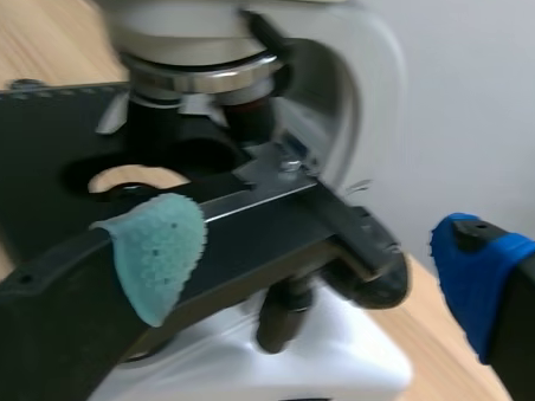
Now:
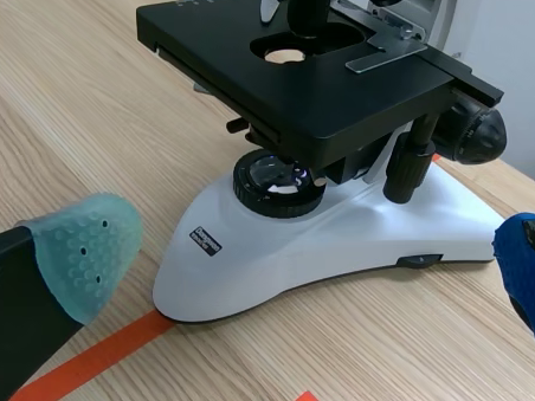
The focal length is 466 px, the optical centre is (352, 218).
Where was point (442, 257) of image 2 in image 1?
out of view
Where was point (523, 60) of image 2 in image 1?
[479, 147]
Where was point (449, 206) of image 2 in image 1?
[344, 343]
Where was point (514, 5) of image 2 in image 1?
[475, 93]
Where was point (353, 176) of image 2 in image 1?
[222, 309]
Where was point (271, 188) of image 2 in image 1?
hidden
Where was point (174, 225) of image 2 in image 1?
hidden
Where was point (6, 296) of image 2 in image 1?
on the gripper
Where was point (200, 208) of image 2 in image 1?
hidden
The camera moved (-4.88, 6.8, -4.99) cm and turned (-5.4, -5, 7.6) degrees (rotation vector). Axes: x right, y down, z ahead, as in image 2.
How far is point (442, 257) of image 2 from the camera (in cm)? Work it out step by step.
Match in image 1: out of view, so can't triangulate
Depth by eye ≈ 40.4 cm
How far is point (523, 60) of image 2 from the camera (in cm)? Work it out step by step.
Match in image 1: (479, 147)
Lens distortion: small
Corrected for the turn = (479, 147) rotated by (5.4, 5, -7.6) degrees = (513, 79)
Parallax in y = 79 - 60 = 19 px
Pixels from centre = 79 - 218 = -139 px
Depth = (focal length · move down - pixels from centre · move ahead) / parallax = (466 · 6.8 - (-139) · (-4.99)) / 19 = (3168.8 - 693.61) / 19 = 2475.19 / 19 = 130.3 cm
